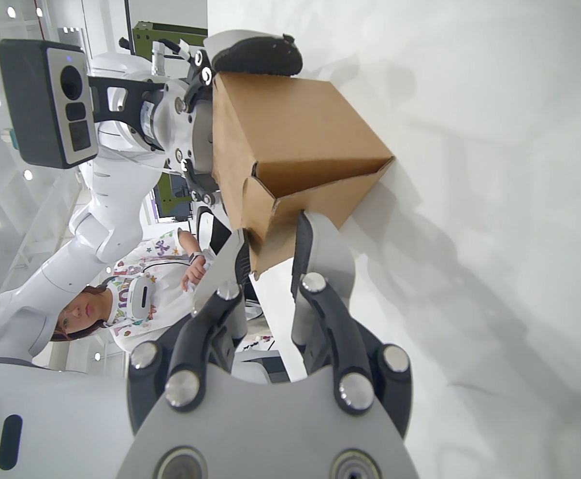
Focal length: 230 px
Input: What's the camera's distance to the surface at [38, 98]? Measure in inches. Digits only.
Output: 4.0
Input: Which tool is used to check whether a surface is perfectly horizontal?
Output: A spirit level
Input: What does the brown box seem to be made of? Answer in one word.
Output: Cardboard
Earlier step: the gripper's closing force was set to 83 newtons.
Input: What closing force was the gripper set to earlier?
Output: 83 newtons
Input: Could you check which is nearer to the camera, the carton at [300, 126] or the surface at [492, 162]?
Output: surface at [492, 162]
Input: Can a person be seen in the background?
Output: Yes, a person is visible in the background.
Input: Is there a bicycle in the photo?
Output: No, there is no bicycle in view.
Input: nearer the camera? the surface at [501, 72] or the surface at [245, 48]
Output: surface at [501, 72]
